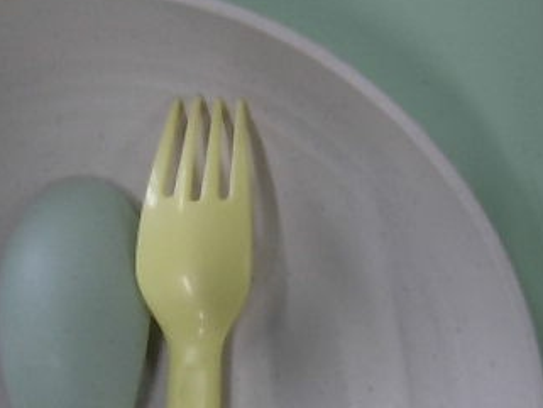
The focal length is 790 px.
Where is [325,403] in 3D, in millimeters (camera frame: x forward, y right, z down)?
(190, 13, 49)

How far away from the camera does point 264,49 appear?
0.17 m

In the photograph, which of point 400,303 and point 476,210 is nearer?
point 476,210

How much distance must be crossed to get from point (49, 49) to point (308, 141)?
63 millimetres

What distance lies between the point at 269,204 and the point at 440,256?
43mm

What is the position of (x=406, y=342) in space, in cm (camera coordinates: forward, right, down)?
(18.8, 3.3, 3.4)

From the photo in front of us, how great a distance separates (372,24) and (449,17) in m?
0.02

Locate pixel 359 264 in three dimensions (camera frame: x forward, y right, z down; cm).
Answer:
(18.9, 2.1, 1.5)

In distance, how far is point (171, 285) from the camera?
0.18 meters

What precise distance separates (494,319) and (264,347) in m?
0.06

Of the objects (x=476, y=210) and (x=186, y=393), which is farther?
(x=186, y=393)

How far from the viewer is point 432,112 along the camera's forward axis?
0.19 metres

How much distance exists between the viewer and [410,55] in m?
0.19

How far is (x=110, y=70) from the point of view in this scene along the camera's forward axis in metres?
0.19

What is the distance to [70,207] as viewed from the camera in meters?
0.19

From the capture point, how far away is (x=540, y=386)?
16.4cm

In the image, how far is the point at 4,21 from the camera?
0.18m

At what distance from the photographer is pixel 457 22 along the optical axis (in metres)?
0.19

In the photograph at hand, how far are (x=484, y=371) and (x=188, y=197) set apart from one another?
7.9cm

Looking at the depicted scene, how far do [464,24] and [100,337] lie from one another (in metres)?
0.11
